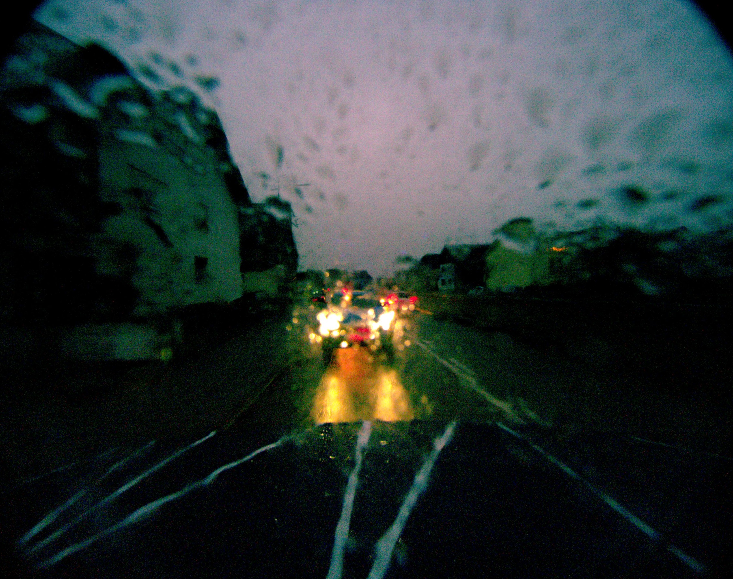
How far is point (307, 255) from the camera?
51997 mm

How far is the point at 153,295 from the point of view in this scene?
820 cm

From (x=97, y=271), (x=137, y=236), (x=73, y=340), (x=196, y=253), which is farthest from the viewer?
(x=196, y=253)

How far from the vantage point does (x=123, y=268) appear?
7233mm

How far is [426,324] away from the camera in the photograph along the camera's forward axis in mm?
11958

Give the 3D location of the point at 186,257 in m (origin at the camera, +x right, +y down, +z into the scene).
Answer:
(-8.41, -1.62, 11.93)

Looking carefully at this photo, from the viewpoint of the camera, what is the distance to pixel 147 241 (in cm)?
801

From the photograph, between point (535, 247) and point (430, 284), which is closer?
point (535, 247)

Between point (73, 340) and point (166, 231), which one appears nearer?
point (73, 340)

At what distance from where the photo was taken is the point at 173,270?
1115 centimetres

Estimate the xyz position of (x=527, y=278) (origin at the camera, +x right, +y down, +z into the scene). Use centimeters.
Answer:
(2069, -186, 3341)

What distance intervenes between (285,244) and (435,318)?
62.3ft

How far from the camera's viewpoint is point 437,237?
181 feet

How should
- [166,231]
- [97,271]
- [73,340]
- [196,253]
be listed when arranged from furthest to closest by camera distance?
1. [196,253]
2. [166,231]
3. [97,271]
4. [73,340]

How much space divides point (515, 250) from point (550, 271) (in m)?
5.33

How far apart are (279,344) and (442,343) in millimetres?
5049

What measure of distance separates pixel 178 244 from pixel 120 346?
853 centimetres

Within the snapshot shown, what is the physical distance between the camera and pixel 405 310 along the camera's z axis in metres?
14.2

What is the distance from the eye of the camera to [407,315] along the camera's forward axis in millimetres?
16083

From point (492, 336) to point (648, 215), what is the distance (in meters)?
28.2

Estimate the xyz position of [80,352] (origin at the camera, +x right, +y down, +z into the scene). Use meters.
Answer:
(-5.08, 1.05, 4.55)

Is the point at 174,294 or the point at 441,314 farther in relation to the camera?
the point at 441,314

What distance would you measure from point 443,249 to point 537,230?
865 inches
